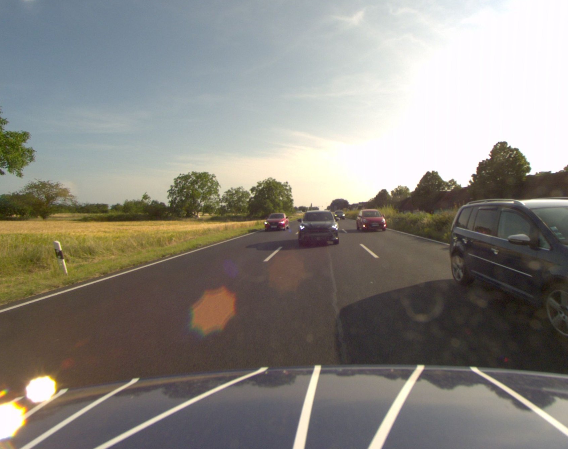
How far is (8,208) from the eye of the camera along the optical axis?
7447 cm

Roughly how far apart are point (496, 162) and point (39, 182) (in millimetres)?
84352

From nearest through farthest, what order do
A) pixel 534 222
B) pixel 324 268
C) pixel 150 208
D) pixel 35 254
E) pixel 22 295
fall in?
pixel 534 222 < pixel 22 295 < pixel 324 268 < pixel 35 254 < pixel 150 208

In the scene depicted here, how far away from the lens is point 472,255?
5111mm

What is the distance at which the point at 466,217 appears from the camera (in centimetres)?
573

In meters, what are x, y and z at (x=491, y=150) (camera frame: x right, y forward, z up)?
(30.12, 40.40, 10.76)

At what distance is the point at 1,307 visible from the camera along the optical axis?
21.3 ft

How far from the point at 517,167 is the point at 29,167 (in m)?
50.5

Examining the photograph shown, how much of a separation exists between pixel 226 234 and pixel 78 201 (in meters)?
60.7

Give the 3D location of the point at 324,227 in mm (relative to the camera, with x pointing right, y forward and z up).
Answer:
(1885, 13288, -120)

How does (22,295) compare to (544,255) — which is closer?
(544,255)

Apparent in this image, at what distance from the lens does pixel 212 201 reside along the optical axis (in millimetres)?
72093

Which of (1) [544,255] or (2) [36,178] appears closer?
(1) [544,255]

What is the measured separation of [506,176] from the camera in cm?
3762

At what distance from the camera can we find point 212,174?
67310 millimetres

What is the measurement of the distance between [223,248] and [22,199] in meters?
73.4

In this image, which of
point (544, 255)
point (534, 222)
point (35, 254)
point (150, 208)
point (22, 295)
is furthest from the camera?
point (150, 208)

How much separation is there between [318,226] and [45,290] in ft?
34.1

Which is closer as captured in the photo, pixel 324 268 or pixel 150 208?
pixel 324 268

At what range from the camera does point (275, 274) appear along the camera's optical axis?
8255 mm

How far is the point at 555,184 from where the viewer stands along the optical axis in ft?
106

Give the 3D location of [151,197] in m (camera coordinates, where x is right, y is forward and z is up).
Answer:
(-31.39, 78.01, 6.63)

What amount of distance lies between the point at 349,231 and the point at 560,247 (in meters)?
18.3
